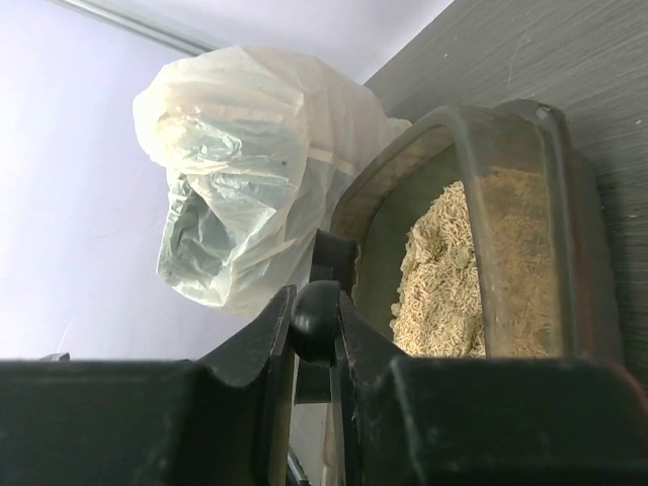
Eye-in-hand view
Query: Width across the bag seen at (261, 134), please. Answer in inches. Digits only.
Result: 8.3
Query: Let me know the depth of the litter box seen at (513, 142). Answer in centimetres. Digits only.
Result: 23.7
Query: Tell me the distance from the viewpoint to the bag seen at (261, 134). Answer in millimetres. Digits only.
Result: 309
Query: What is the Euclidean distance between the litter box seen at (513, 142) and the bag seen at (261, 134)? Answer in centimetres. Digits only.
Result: 17.8
